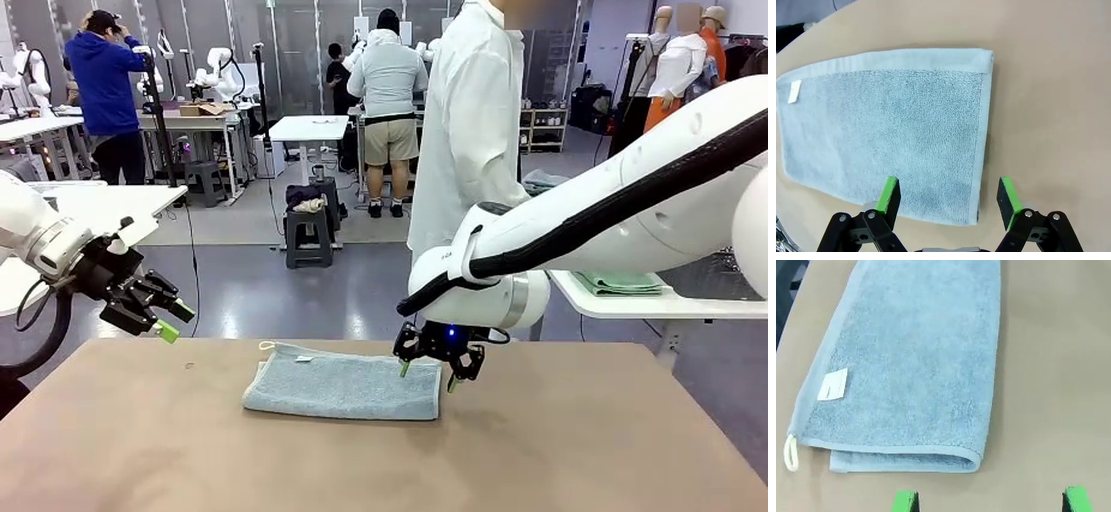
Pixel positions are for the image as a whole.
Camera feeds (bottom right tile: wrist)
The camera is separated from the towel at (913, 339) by 40.6 centimeters.
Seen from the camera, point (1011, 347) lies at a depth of 39.3 centimeters.
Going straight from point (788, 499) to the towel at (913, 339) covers 20.6 centimeters.
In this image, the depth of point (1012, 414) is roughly 35.4 centimeters.
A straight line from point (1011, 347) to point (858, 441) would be 18.0 centimeters long.
